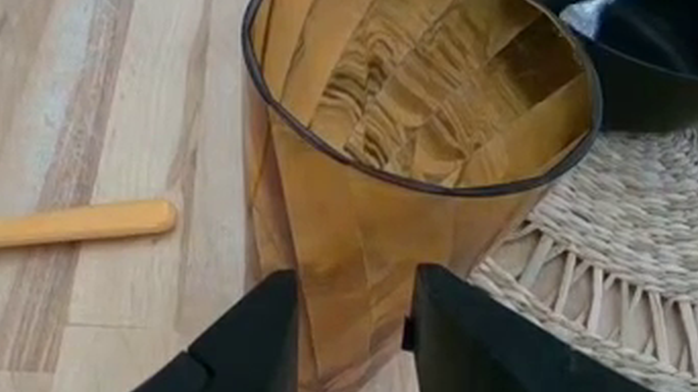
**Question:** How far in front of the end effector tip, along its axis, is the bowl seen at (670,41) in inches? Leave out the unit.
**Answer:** 13.1

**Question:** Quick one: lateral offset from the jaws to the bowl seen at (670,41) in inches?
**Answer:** 9.4 to the right

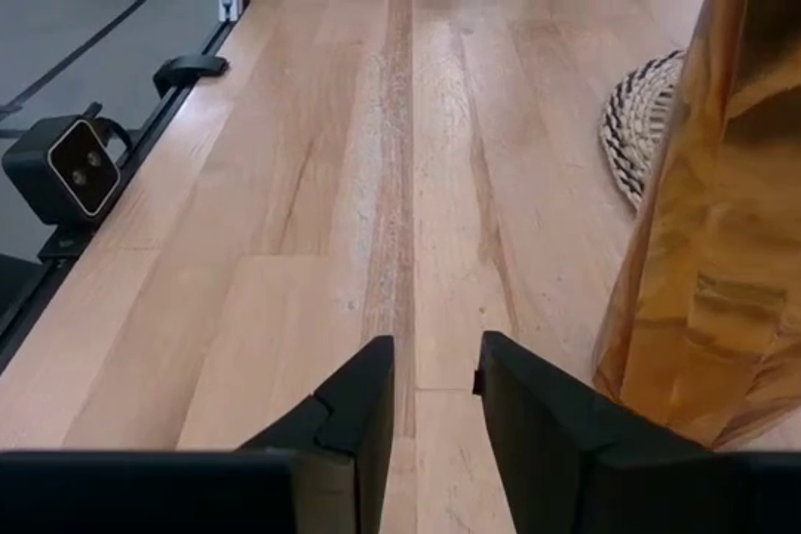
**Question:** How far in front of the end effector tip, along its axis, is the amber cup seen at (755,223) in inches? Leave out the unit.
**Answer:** 0.7

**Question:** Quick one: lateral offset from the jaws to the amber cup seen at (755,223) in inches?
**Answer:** 3.2 to the right

